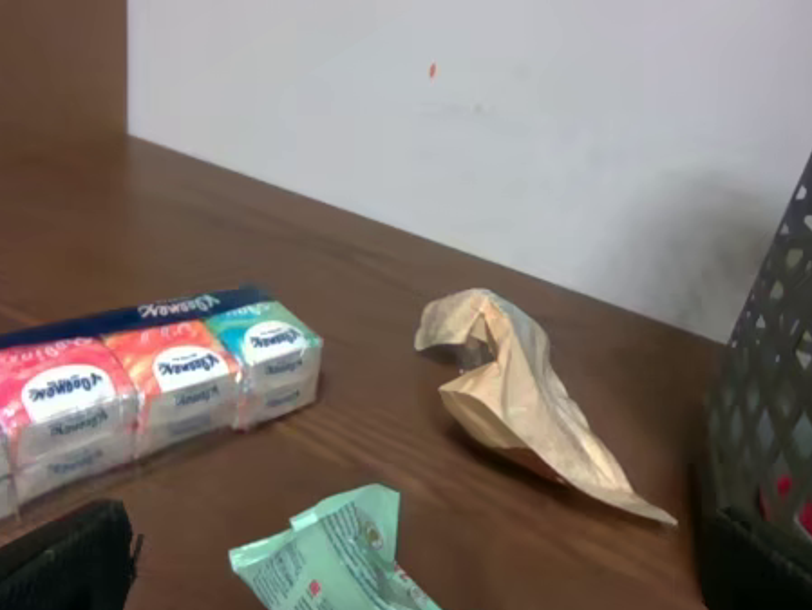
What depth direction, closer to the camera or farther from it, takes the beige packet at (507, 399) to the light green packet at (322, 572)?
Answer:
Closer
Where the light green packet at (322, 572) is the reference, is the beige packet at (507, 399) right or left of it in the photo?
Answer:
Right
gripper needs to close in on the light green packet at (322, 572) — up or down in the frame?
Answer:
Down
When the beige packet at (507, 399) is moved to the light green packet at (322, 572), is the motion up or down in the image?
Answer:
Down
